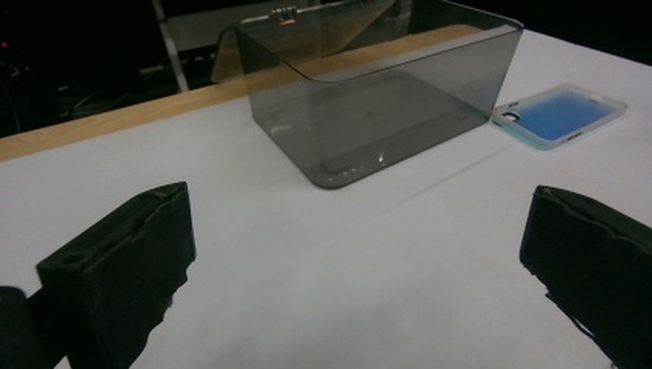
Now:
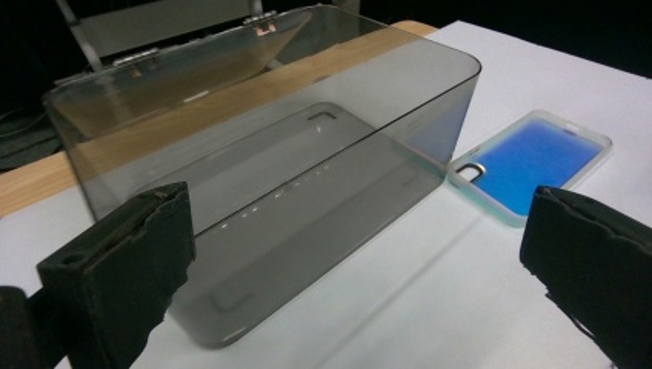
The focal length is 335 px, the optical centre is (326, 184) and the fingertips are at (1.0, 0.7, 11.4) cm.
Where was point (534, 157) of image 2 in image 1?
[561, 113]
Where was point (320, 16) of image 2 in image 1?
[398, 4]
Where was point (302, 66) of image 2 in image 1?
[372, 50]
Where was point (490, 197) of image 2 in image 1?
[525, 129]
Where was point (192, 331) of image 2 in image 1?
[312, 179]
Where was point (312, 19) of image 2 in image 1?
[393, 5]
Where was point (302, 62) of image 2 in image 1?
[372, 47]
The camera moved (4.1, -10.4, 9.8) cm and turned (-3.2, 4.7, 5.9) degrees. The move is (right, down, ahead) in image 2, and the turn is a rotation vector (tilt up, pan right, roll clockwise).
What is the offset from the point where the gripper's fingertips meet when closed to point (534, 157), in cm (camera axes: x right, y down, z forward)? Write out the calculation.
Same point in image 1: (561, 113)
Lens distortion: small
Corrected for the turn = (561, 113) rotated by (3.2, -4.7, -5.9) degrees = (516, 76)
Shift in y = 76 - 157 = -81 px
Pixels from centre = 76 - 184 = -108 px
Depth = (focal length × move down - pixels from centre × move ahead) / shift = (335 × (-10.4) - (-108) × 9.8) / (-81) = (-3484 - (-1058.4)) / (-81) = -2425.6 / (-81) = 29.9 cm
Right of the camera ≈ 18.8 cm
Down from the camera ≈ -2.5 cm
Offset = (right, down, depth) - fingertips = (18.8, -2.5, 29.9) - (1.0, 0.7, 11.4) = (17.8, -3.2, 18.5) cm
Is that point where the fingertips would close? no
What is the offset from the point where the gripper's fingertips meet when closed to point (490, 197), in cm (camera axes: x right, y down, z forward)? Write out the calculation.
Same point in image 1: (525, 129)
Lens distortion: small
Corrected for the turn = (525, 129) rotated by (3.2, -4.7, -5.9) degrees = (484, 94)
Shift in y = 94 - 197 = -103 px
Pixels from centre = 94 - 184 = -90 px
Depth = (focal length × move down - pixels from centre × move ahead) / shift = (335 × (-10.4) - (-90) × 9.8) / (-103) = (-3484 - (-882)) / (-103) = -2602 / (-103) = 25.3 cm
Right of the camera = (x - centre x) × depth / focal length = (490 - 326) × 25.3 / 335 = 12.4 cm
Down from the camera = (y - centre y) × depth / focal length = (197 - 184) × 25.3 / 335 = 1.0 cm
Offset = (right, down, depth) - fingertips = (12.4, 1.0, 25.3) - (1.0, 0.7, 11.4) = (11.4, 0.3, 13.9) cm
Is that point where the fingertips would close? no
